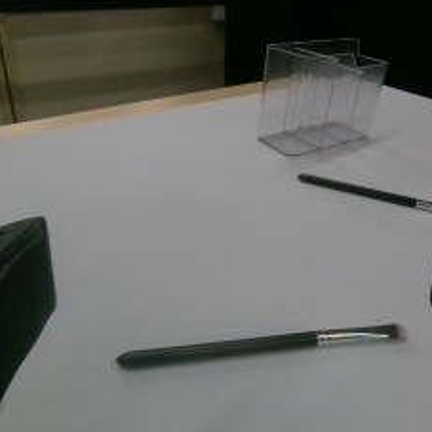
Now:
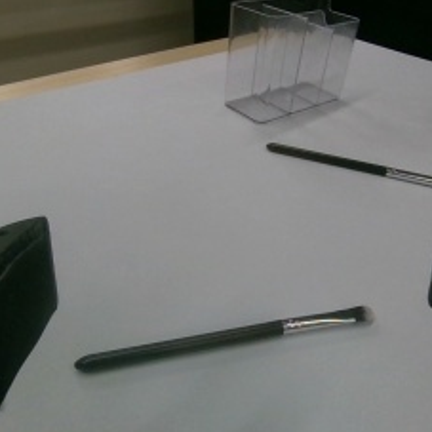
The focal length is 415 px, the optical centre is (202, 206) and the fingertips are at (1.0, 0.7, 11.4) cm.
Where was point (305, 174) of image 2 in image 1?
[335, 202]
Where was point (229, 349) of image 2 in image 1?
[263, 355]
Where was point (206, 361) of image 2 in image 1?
[242, 365]
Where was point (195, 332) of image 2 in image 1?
[230, 337]
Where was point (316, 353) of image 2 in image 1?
[350, 364]
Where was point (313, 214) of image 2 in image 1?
[343, 238]
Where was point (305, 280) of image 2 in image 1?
[337, 297]
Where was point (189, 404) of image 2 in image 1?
[226, 404]
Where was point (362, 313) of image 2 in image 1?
[395, 330]
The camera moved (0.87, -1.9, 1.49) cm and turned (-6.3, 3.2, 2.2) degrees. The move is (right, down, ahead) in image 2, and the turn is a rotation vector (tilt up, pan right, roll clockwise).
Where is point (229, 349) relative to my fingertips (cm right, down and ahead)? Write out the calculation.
Match in image 1: (263, 355)
Lens distortion: small
Corrected for the turn = (263, 355) rotated by (6.3, -3.2, -2.2) degrees = (242, 303)
Disparity in y = 303 − 349 = -46 px
Pixels from centre = 303 − 206 = 97 px
Depth = (focal length × move down − pixels from centre × move ahead) ÷ disparity = (415 × (-1.9) − 97 × 1.49) ÷ (-46) = (-788.5 − 144.53) ÷ (-46) = -933.03 ÷ (-46) = 20.3 cm
Right of the camera = (x − centre x) × depth ÷ focal length = (229 − 202) × 20.3 ÷ 415 = 1.3 cm
Down from the camera = (y − centre y) × depth ÷ focal length = (349 − 206) × 20.3 ÷ 415 = 7.0 cm
From the fingertips = (right, down, depth) − fingertips = (1.3, 7.0, 20.3) − (1.0, 0.7, 11.4) = (0.3, 6.3, 8.9) cm
Between the fingers? no
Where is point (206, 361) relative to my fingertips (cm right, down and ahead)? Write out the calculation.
Match in image 1: (242, 365)
Lens distortion: small
Corrected for the turn = (242, 365) rotated by (6.3, -3.2, -2.2) degrees = (223, 313)
Disparity in y = 313 − 361 = -48 px
Pixels from centre = 313 − 206 = 107 px
Depth = (focal length × move down − pixels from centre × move ahead) ÷ disparity = (415 × (-1.9) − 107 × 1.49) ÷ (-48) = (-788.5 − 159.43) ÷ (-48) = -947.93 ÷ (-48) = 19.7 cm
Right of the camera = (x − centre x) × depth ÷ focal length = (206 − 202) × 19.7 ÷ 415 = 0.2 cm
Down from the camera = (y − centre y) × depth ÷ focal length = (361 − 206) × 19.7 ÷ 415 = 7.4 cm
From the fingertips = (right, down, depth) − fingertips = (0.2, 7.4, 19.7) − (1.0, 0.7, 11.4) = (-0.8, 6.7, 8.3) cm
Between the fingers? no
